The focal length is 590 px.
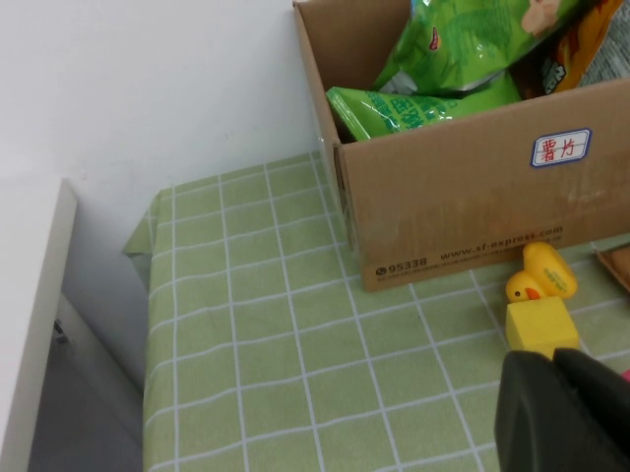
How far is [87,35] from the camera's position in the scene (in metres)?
0.559

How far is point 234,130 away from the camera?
65.0 cm

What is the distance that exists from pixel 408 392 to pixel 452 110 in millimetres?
251

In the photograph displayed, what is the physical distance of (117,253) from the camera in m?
0.747

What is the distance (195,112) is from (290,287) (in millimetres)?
228

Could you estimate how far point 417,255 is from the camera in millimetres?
474

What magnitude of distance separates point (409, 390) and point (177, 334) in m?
0.206

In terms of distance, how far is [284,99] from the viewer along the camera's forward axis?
63.2cm

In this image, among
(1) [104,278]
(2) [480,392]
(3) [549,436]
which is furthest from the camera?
(1) [104,278]

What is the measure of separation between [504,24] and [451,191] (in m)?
0.211

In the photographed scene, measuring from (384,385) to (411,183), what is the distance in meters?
0.152

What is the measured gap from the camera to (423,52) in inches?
21.37

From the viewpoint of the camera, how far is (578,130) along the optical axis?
40.3cm

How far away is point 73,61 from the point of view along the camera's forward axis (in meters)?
0.575

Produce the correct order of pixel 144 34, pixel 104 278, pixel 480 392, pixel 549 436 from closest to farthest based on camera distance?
pixel 549 436 < pixel 480 392 < pixel 144 34 < pixel 104 278

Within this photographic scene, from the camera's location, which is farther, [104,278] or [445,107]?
[104,278]

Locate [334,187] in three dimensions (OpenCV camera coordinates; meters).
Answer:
(0.018, -0.046, 0.485)

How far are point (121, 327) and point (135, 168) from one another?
0.279 metres

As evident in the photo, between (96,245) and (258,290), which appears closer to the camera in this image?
(258,290)

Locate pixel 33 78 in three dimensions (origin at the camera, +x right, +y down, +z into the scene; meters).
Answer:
(-0.269, -0.161, 0.581)

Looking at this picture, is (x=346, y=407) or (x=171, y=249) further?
(x=171, y=249)

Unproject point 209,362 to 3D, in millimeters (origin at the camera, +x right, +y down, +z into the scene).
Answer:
(-84, 98, 488)

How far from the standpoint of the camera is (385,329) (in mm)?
479
